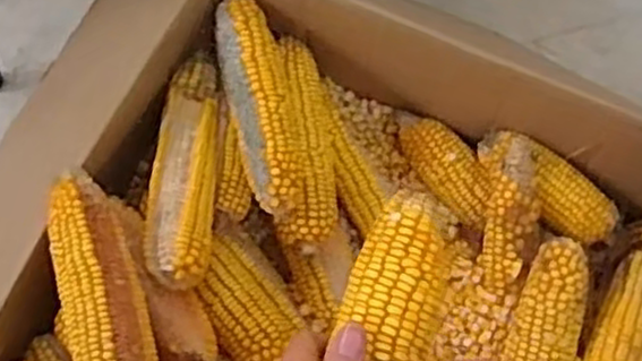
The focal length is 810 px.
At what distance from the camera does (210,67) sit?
69.7 centimetres

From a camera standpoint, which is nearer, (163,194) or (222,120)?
(163,194)

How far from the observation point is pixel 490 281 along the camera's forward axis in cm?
67.7

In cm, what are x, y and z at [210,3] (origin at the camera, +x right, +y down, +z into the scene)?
(-9.2, -14.4, 68.1)

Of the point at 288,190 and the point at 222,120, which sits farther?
the point at 222,120

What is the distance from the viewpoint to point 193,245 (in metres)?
0.577

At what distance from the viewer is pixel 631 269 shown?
2.220ft

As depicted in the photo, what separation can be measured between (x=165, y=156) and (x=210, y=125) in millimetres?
49

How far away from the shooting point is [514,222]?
0.671 m

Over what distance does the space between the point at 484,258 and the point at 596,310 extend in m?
0.101

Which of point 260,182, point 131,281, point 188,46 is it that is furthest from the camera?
point 188,46

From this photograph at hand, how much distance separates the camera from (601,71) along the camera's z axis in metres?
0.966

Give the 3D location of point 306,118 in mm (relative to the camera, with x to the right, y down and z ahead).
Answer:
(-13, -50, 674)

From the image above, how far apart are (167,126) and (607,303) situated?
1.262ft

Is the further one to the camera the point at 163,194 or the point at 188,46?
the point at 188,46

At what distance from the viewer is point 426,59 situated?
27.48 inches

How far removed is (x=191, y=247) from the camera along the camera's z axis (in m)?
0.575

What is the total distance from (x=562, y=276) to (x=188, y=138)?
12.29 inches

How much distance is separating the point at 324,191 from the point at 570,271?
201mm

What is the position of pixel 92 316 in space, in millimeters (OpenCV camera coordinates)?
(-151, 90, 526)

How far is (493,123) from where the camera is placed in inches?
27.89

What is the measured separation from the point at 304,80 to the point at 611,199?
278 millimetres

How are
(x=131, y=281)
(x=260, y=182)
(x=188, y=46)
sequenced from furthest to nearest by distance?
(x=188, y=46)
(x=260, y=182)
(x=131, y=281)
